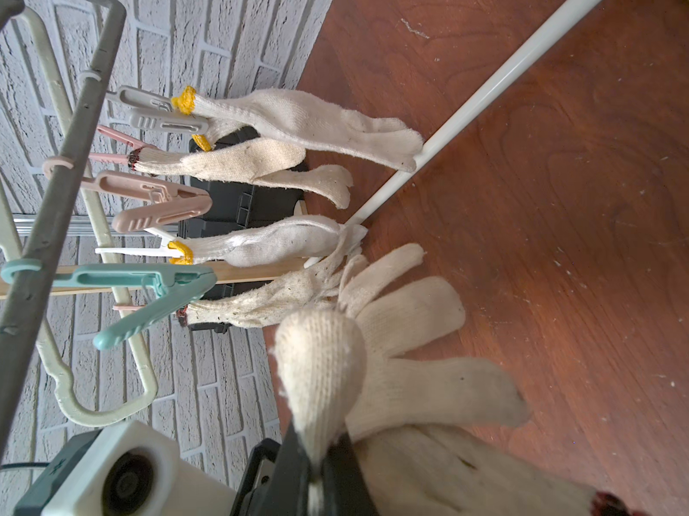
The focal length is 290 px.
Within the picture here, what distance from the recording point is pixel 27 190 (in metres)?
0.54

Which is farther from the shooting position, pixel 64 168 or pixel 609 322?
pixel 609 322

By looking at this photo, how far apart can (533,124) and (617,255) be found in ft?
0.32

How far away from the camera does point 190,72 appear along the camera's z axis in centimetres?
45.6

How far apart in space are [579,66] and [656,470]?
224 mm

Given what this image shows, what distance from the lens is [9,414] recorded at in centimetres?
8.1

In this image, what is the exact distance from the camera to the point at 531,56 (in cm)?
20.0

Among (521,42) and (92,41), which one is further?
(92,41)

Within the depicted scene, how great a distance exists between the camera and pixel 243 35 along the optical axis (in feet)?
1.42

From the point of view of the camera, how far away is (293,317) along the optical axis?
0.07 m

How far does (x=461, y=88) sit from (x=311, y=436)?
283 mm

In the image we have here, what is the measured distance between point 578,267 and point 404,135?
6.18 inches

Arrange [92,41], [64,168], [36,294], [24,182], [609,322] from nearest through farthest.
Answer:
[36,294] → [64,168] → [609,322] → [92,41] → [24,182]

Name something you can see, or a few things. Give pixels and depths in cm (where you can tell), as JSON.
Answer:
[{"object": "empty teal clip", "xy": [159, 287], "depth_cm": 13.0}, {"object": "grey hanger", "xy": [32, 250]}]

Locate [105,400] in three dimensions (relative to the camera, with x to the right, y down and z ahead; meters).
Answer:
(-0.490, 0.273, 0.555)

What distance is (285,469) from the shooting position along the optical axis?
0.06m

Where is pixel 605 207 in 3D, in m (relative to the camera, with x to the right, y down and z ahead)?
(0.156, -0.029, 0.189)

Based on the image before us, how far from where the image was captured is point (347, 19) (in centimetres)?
37.9
